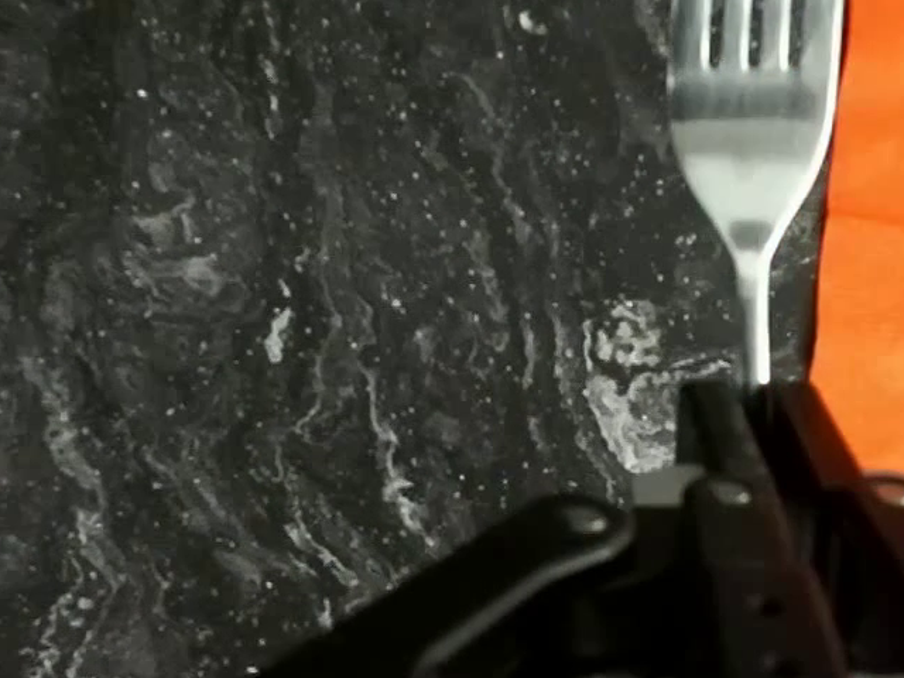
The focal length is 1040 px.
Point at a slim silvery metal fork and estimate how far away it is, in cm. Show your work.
Pixel: (753, 134)
Endpoints: (670, 97), (834, 112)
Size in the image = √((834 − 670)² + (112 − 97)²) = 165 px
Actual size ≈ 2.7 cm
Distance from the camera = focal length × actual size / size in the image = 1040 × 2.7 / 165 = 17.0 cm
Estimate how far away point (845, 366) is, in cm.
26.4
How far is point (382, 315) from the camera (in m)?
0.25
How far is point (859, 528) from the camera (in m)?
0.12
